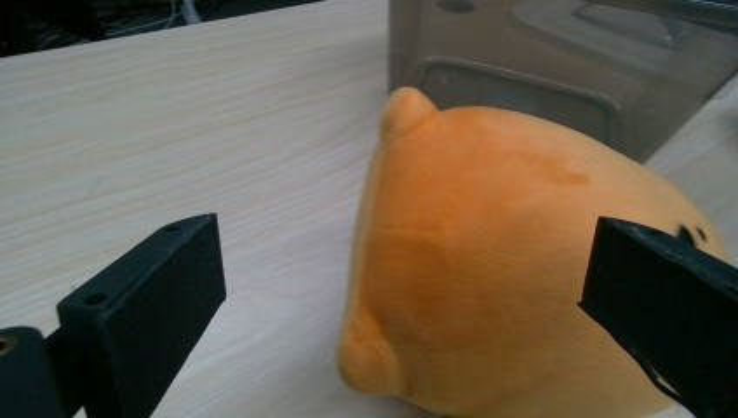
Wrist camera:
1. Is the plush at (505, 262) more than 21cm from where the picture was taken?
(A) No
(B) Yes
(A)
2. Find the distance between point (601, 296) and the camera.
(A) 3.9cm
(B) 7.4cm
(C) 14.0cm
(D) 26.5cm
(B)
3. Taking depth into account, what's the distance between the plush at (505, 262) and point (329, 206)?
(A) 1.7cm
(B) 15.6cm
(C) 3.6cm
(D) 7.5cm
(B)
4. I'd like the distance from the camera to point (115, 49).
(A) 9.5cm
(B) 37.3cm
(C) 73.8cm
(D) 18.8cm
(B)
